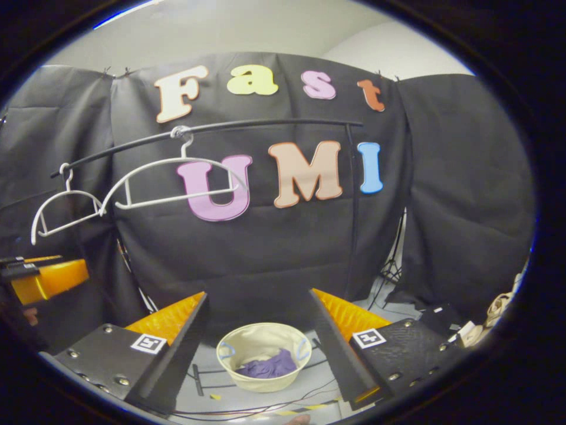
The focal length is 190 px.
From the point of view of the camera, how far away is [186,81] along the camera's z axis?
0.591m

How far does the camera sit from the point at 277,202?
0.801 meters

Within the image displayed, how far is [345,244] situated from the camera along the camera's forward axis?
965 millimetres

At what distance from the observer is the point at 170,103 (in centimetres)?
60.1

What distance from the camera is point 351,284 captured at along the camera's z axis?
1.100 m

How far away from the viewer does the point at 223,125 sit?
395 millimetres

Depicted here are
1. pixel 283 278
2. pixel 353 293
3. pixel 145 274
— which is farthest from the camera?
pixel 353 293

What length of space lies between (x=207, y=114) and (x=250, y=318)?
120.1 centimetres

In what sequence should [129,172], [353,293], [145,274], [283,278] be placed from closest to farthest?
[129,172], [145,274], [283,278], [353,293]

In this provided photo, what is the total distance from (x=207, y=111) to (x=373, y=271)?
145.7cm

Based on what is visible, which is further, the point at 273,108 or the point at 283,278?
the point at 283,278

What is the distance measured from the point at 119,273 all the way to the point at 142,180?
0.464 m

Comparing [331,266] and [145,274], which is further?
[331,266]

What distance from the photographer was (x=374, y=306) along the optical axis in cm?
136.7

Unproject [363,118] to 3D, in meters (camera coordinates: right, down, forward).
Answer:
(0.450, -0.559, 0.834)

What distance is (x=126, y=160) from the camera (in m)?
0.573

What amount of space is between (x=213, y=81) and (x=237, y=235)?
2.734ft

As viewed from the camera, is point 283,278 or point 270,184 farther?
point 283,278

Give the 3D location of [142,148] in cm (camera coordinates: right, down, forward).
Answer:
(-58.5, -32.2, 59.9)

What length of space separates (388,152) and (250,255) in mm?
969

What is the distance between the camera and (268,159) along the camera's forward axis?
751mm

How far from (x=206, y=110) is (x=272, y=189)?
19.40 inches

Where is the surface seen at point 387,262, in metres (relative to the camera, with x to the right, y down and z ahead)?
(0.833, 0.432, 1.283)
